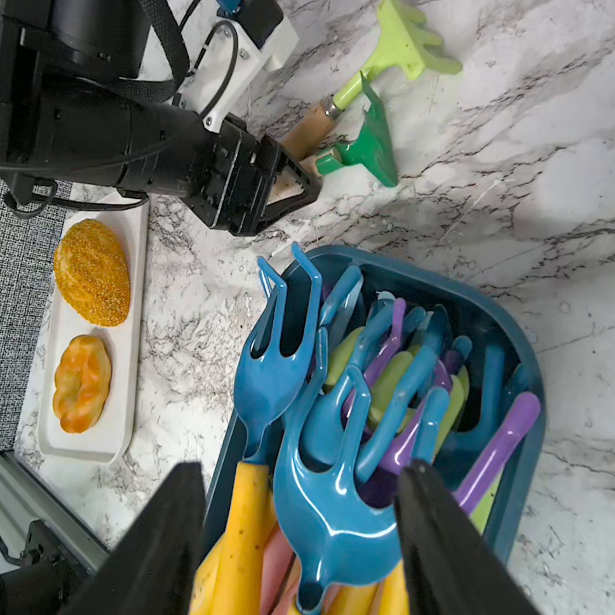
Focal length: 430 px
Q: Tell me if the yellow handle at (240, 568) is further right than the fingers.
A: no
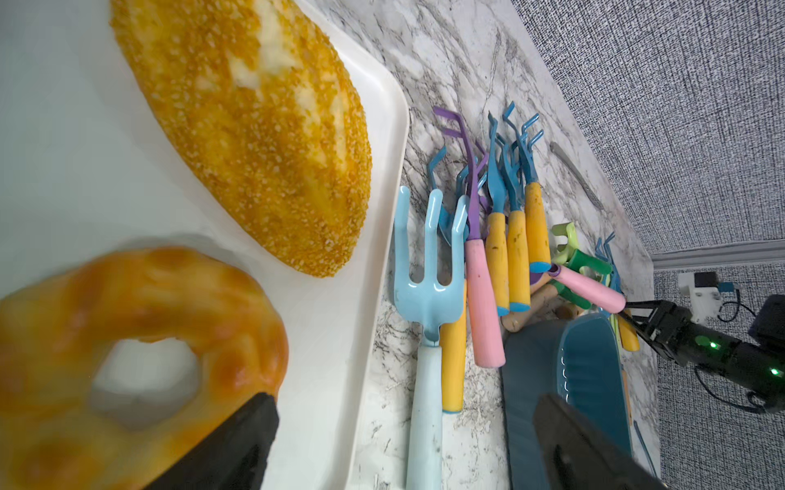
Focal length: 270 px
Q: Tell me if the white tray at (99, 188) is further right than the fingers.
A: no
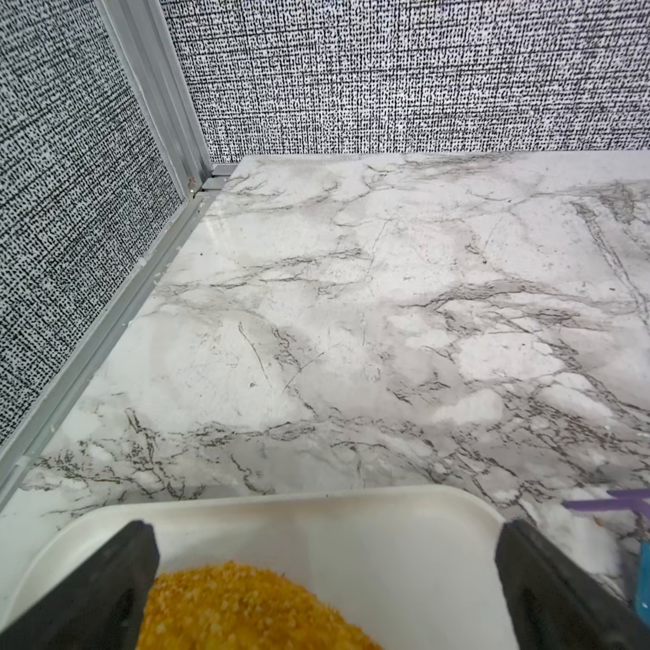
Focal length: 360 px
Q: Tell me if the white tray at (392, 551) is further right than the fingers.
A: yes
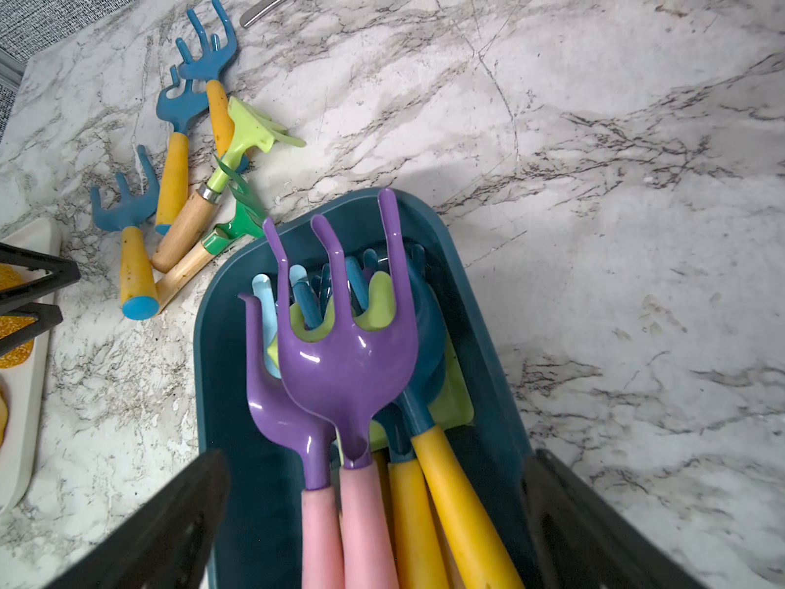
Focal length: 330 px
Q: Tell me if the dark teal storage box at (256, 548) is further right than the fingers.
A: no
